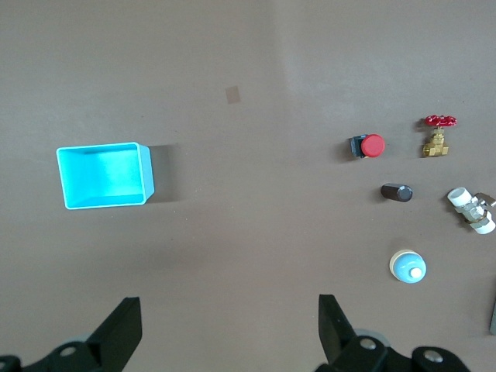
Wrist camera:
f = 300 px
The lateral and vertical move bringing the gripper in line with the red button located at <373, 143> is twenty-one centimetres to the right and eleven centimetres up.
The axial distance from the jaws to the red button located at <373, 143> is thirty-five centimetres.
